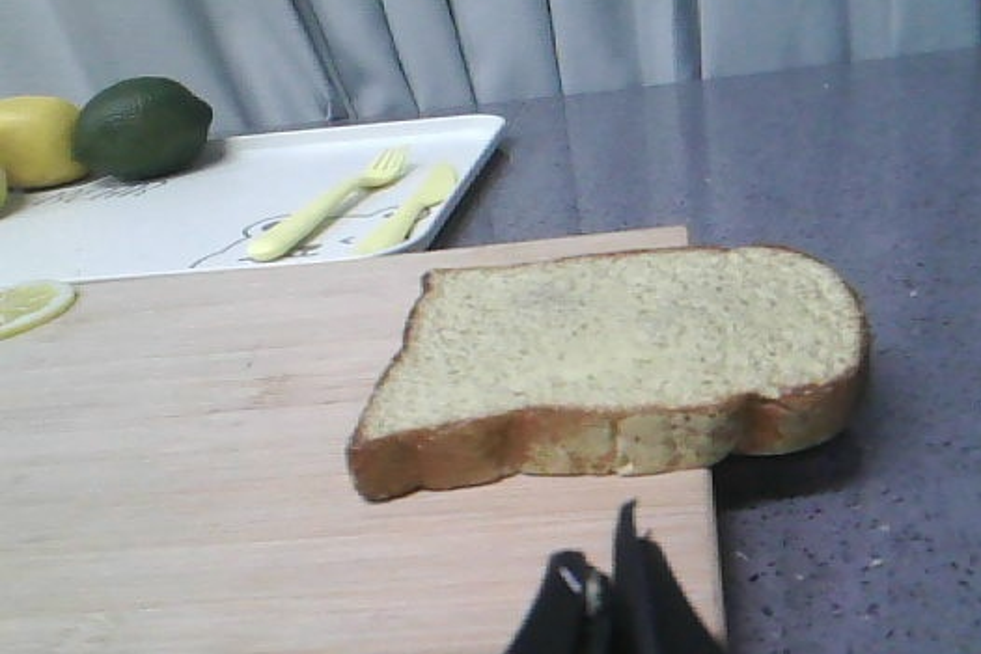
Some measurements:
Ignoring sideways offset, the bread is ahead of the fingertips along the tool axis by 0.14m.
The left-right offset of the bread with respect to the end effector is 0.02m to the right.
